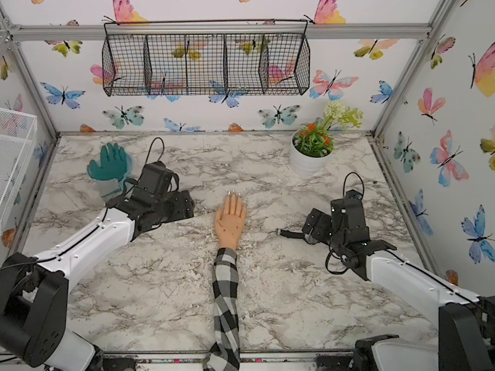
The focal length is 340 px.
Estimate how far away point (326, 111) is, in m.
1.036
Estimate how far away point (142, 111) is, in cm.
121.0
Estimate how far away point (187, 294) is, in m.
0.872
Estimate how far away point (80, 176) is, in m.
1.114
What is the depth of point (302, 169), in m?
1.083
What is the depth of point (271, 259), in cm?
93.6
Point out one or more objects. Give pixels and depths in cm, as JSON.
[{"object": "black white plaid sleeve", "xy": [226, 349], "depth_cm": 74.5}, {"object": "potted plant white pot", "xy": [312, 143], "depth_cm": 99.8}, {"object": "green rubber glove", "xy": [115, 163], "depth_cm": 113.9}]
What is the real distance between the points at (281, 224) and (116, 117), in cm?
67.5
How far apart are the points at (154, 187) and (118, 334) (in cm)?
39.9
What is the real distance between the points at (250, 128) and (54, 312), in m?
0.977
